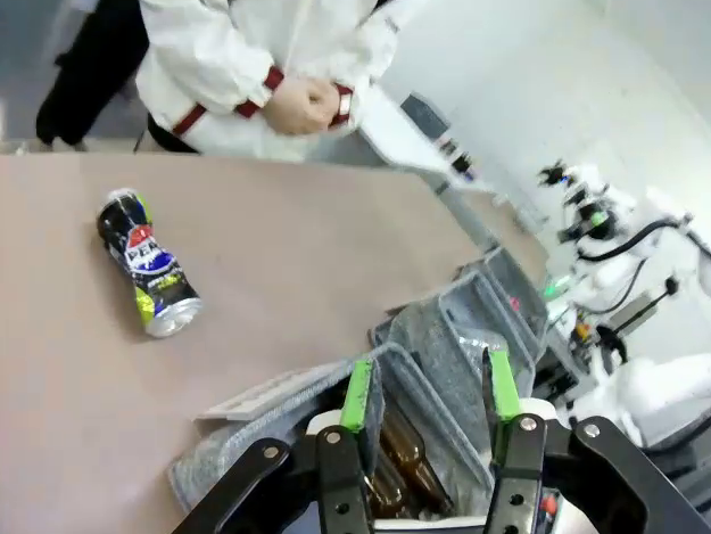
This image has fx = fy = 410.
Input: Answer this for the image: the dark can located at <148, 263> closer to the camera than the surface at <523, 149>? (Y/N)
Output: Y
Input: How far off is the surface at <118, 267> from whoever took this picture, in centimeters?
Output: 34.1 centimeters
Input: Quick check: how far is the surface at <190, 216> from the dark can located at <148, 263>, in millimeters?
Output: 149 millimeters
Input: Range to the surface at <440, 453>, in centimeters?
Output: 44.4 centimeters
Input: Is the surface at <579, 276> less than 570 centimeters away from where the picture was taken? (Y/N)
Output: Y
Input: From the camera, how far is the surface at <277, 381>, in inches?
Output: 14.3 inches
